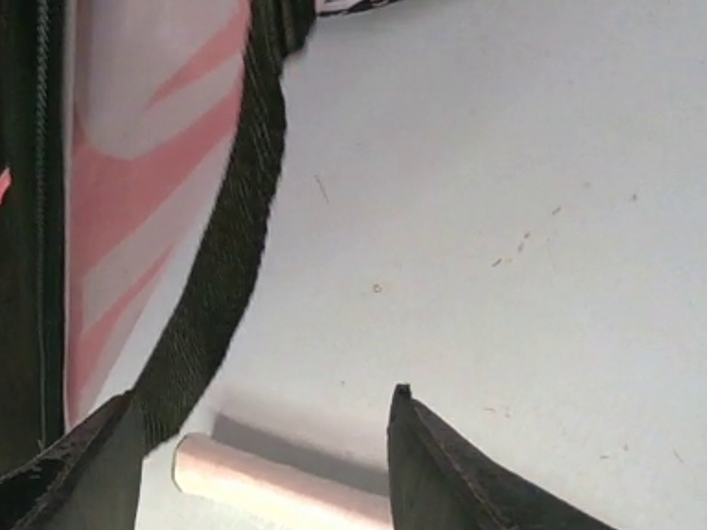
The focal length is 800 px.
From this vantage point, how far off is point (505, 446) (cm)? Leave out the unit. 33.3
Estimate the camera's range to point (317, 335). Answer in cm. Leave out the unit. 38.1
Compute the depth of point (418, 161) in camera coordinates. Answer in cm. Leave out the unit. 36.2
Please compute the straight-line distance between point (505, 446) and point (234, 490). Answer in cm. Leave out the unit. 13.0
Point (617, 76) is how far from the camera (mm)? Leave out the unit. 324
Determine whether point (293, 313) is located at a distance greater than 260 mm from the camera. Yes.
